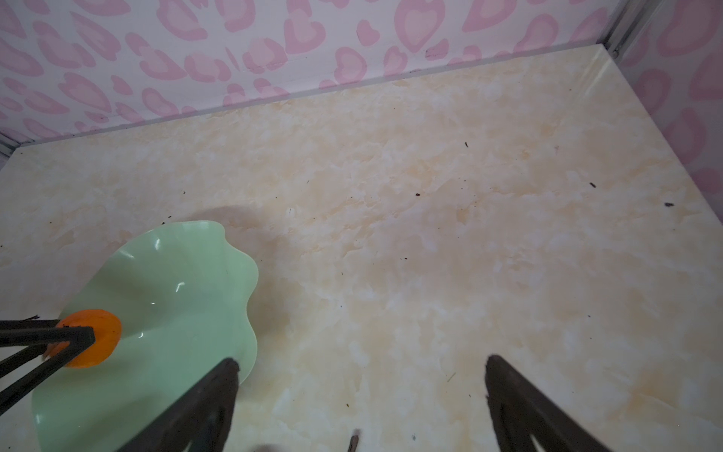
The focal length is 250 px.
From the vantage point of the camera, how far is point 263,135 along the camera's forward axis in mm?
417

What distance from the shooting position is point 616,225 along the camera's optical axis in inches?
10.50

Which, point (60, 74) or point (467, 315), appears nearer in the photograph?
point (467, 315)

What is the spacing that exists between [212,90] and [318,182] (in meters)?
0.300

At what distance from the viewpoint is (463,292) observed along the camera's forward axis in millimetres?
266

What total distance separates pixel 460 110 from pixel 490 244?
0.194 metres

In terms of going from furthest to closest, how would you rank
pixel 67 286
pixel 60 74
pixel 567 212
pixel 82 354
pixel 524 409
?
pixel 60 74, pixel 67 286, pixel 567 212, pixel 82 354, pixel 524 409

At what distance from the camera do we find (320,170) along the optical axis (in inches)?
14.41

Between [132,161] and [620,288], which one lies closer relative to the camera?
[620,288]

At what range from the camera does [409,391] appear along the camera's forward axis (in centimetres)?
23.9

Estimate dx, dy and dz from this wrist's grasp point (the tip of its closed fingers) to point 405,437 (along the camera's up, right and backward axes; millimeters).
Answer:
(-126, 42, -131)

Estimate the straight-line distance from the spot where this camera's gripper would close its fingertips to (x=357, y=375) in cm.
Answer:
18.1

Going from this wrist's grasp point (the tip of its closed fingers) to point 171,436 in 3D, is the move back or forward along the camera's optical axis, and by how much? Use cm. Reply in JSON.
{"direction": "back", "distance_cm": 3.1}

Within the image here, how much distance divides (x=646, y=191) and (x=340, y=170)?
1.150 feet

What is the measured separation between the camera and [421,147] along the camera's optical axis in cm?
35.2

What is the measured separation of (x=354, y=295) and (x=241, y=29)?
15.97 inches

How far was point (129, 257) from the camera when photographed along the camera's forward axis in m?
0.291

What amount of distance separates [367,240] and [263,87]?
1.156ft

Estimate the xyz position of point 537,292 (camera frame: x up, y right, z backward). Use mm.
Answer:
(-63, 179, -255)

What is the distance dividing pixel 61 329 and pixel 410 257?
1.044ft

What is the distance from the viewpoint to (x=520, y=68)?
0.378m

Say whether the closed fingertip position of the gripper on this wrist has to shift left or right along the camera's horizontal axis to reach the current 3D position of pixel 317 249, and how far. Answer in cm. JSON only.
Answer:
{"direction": "left", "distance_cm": 5.1}

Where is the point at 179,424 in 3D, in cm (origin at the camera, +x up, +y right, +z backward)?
(-4.9, -4.7, -6.6)

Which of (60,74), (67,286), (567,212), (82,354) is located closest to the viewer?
(82,354)

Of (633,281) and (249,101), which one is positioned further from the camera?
(249,101)

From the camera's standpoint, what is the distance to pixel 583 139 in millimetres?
314

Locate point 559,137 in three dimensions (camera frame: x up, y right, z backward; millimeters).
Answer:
(105, 252, -320)
